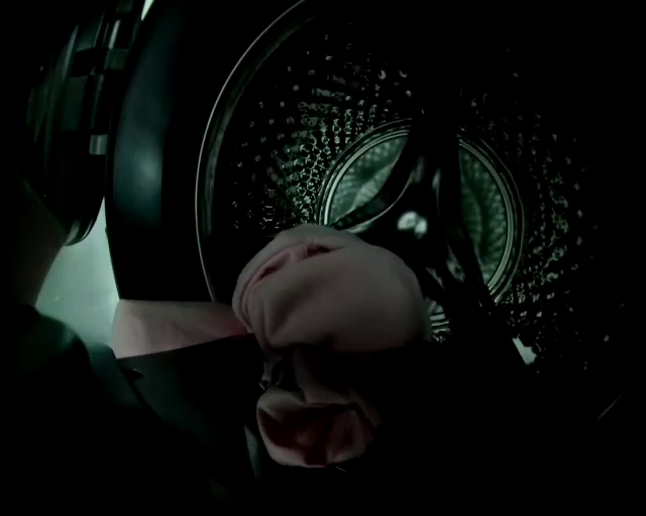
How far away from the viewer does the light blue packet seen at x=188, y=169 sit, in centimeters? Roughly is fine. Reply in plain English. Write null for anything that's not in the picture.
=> null
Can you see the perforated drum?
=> yes
